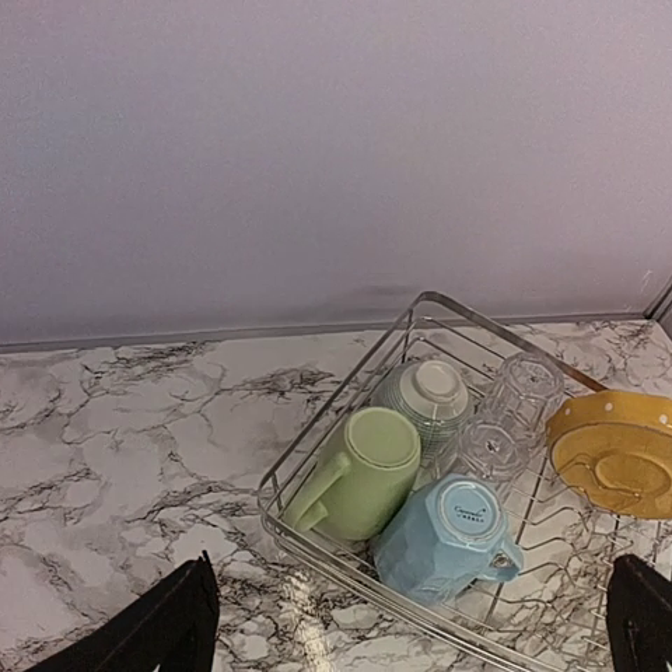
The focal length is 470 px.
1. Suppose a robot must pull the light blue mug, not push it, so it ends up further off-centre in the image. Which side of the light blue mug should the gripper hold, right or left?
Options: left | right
right
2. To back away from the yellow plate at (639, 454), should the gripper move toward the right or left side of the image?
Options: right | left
left
